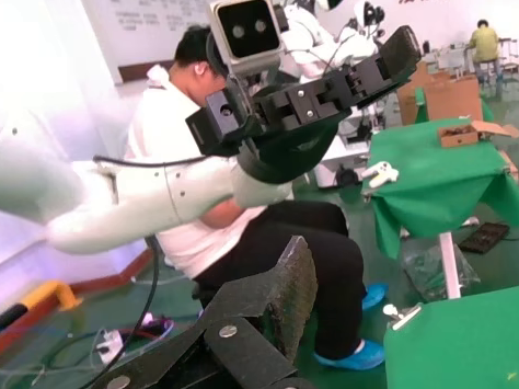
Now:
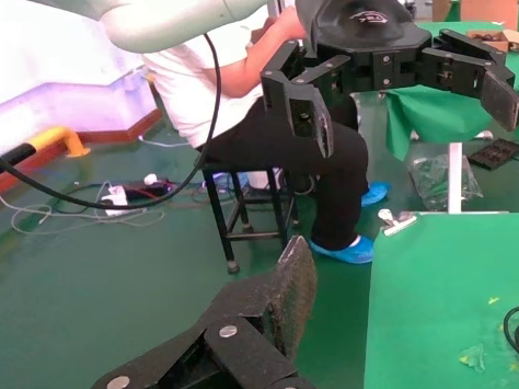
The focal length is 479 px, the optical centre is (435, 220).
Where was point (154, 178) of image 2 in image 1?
[150, 317]
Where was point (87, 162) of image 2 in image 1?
[79, 313]
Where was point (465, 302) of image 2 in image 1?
[484, 382]
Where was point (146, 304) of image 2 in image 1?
out of view
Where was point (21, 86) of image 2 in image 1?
[14, 247]
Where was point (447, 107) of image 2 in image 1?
[430, 200]
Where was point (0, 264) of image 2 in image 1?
out of view
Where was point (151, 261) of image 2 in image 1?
out of view
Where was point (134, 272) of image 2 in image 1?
out of view
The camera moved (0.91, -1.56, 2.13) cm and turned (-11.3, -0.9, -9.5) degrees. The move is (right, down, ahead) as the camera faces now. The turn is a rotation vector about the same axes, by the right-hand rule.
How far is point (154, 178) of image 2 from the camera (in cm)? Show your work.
Match in image 1: (150, 317)
Lens distortion: small
Corrected for the turn = (150, 317) rotated by (11.3, 0.9, 9.5) degrees = (159, 175)
Disparity in x = 159 - 154 = 5 px, too small to triangulate
Depth by eye ≈ 249.1 cm
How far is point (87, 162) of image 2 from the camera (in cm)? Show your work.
Match in image 1: (79, 313)
Lens distortion: too large to triangulate
Depth by eye ≈ 270.4 cm
